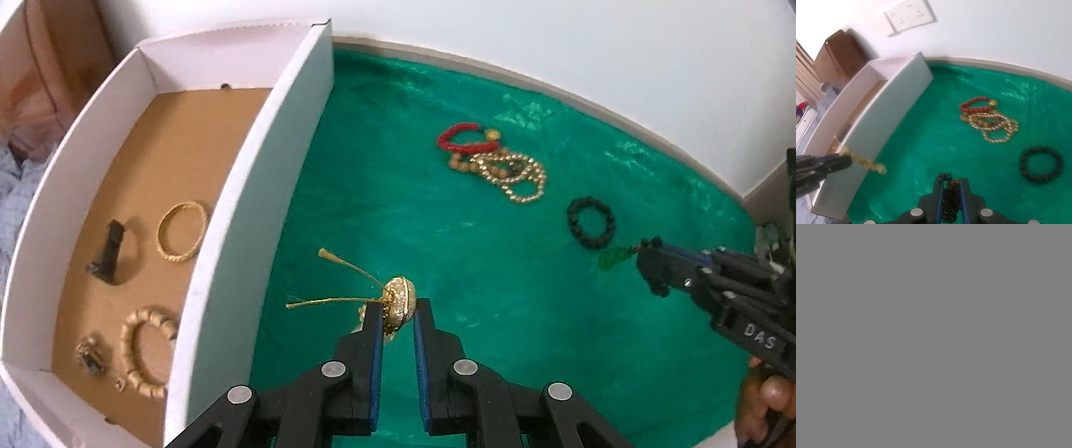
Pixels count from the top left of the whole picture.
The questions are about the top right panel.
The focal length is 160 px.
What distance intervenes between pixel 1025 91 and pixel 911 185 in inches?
11.88

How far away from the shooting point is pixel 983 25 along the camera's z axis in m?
0.285

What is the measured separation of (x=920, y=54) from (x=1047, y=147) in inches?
14.61

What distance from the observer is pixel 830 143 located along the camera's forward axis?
1.692ft

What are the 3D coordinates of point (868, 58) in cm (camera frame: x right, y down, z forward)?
(-34.9, -29.4, 73.8)

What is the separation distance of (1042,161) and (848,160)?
0.990 ft

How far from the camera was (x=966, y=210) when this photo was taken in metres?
0.070

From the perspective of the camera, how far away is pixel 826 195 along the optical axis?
0.821 ft

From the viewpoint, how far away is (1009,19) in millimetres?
235

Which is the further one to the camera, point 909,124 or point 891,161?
point 909,124

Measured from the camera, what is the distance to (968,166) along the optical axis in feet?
0.830

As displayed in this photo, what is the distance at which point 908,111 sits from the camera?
1.368ft

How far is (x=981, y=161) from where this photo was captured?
247mm

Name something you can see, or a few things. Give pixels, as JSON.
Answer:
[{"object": "dark beaded strand", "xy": [951, 201]}]

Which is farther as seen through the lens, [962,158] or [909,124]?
[909,124]

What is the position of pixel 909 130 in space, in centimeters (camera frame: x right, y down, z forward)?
(-5.9, 4.3, 36.8)

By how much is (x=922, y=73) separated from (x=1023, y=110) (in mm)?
279

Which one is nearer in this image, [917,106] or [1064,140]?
[1064,140]
